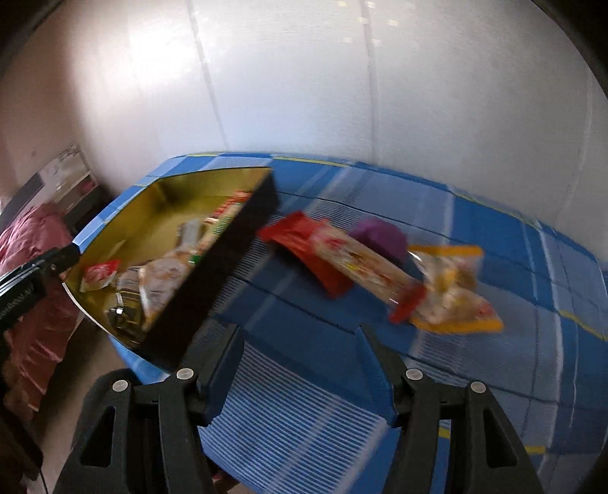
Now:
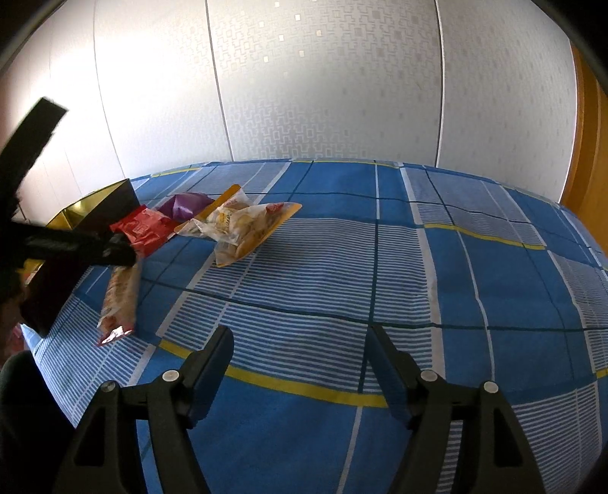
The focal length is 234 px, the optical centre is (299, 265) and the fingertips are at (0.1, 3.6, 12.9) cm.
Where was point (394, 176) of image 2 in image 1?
[537, 243]
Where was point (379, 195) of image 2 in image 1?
[533, 268]
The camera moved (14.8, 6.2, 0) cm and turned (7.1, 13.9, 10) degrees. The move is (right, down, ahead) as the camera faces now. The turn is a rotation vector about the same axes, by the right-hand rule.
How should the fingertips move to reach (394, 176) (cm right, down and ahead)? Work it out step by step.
Match in image 1: (537, 243)
Lens distortion: too large to triangulate
Estimated depth ≈ 27.8 cm
Right of the camera ≈ 12.7 cm
Down from the camera ≈ -11.9 cm
Offset = (right, down, depth) - fingertips = (12.7, -11.9, 27.8) - (0.1, 3.6, 12.9) = (12.6, -15.5, 14.9) cm
Would the fingertips close on that exact spot? no
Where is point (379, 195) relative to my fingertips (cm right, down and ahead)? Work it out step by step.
Match in image 1: (533, 268)
Lens distortion: too large to triangulate
Estimated depth ≈ 24.1 cm
Right of the camera ≈ 8.9 cm
Down from the camera ≈ -7.7 cm
Offset = (right, down, depth) - fingertips = (8.9, -7.7, 24.1) - (0.1, 3.6, 12.9) = (8.8, -11.3, 11.2) cm
Would the fingertips close on that exact spot? no
